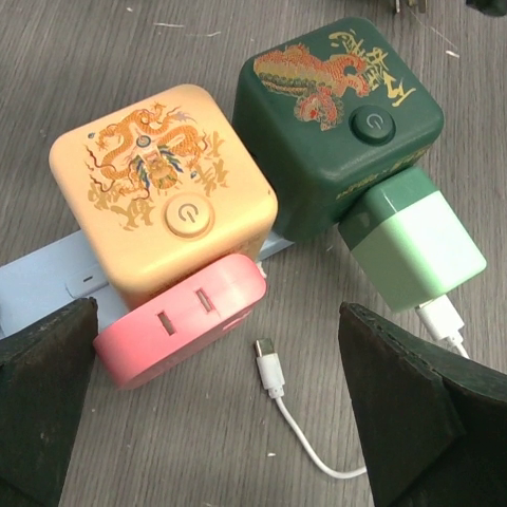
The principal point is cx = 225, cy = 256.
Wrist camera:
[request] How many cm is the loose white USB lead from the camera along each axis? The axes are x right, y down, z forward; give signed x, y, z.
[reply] 1.9, 5.0, 20.0
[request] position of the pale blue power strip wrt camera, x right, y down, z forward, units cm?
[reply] -7.5, 1.0, 18.2
